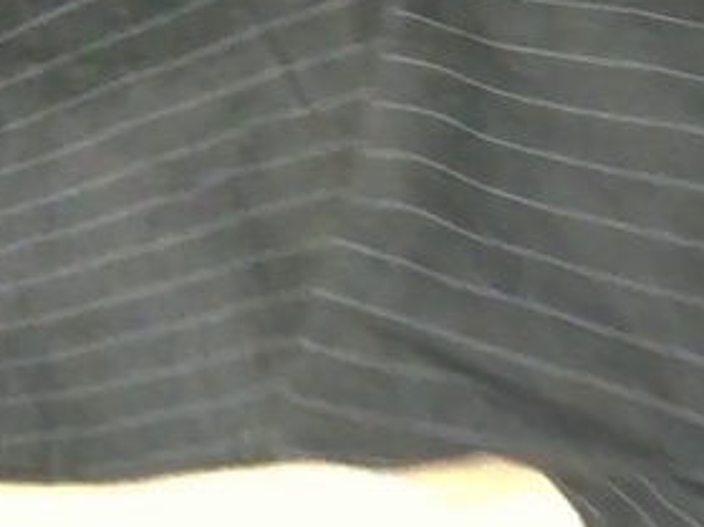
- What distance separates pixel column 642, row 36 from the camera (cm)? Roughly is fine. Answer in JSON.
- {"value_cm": 24}
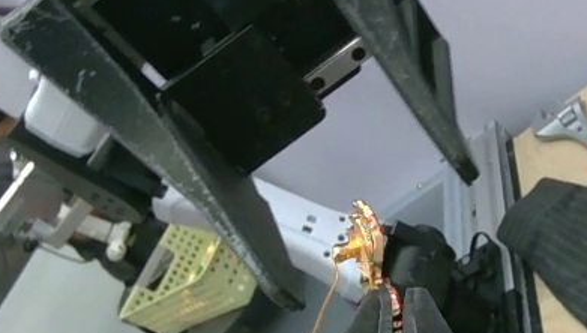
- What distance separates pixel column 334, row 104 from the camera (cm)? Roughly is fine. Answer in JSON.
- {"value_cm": 84}
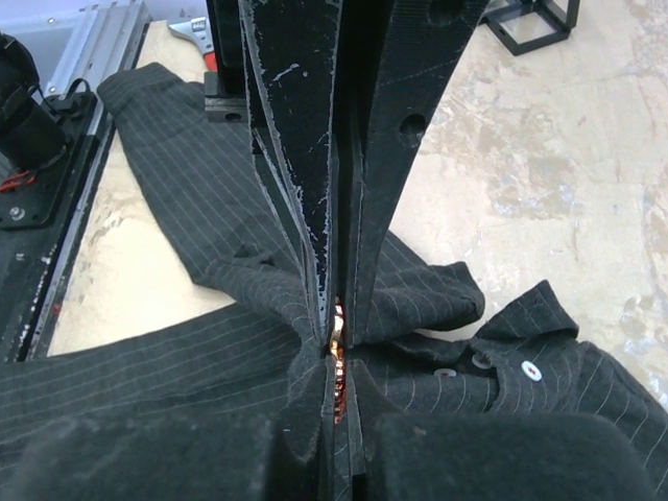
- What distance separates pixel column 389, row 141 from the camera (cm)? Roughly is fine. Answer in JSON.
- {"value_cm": 12}
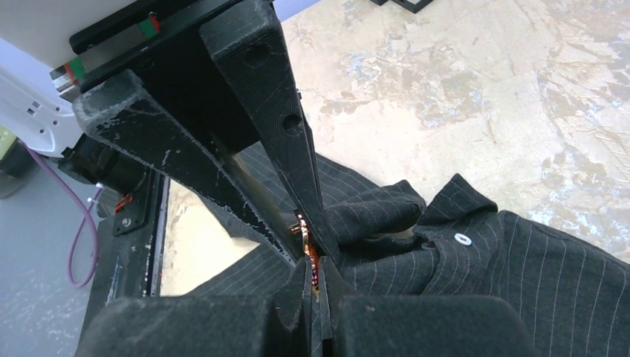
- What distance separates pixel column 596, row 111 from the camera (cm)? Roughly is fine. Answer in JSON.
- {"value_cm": 32}
